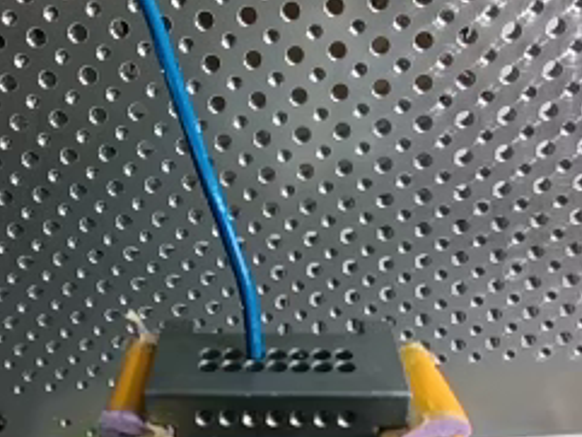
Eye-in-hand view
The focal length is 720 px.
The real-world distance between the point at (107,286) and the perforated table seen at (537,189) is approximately 242 mm.
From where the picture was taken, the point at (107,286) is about 414 mm away.
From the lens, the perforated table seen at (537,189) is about 385 mm away.
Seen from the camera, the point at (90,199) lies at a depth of 384 mm.
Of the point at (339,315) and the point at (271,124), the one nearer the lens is the point at (271,124).
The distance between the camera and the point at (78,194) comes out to 386 mm.
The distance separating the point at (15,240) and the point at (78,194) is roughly 46 mm.
